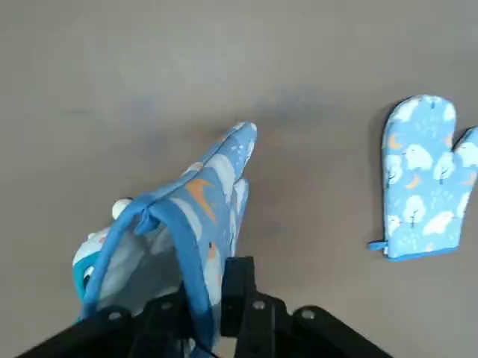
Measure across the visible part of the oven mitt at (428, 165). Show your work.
True span ≈ 25.7 cm
Opposite edges: (417, 257), (437, 97)
Span in the image = √((437 - 417)² + (257 - 97)²) = 161 px
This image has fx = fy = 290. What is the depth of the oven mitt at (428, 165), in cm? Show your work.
Depth = focal length × true span / span in the image = 290 × 25.7 / 161 = 46.3 cm
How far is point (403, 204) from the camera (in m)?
0.45
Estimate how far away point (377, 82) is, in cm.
40.4
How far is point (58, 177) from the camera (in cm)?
39.4
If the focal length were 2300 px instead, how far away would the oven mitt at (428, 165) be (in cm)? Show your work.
Depth = focal length × true span / span in the image = 2300 × 25.7 / 161 = 367.1 cm
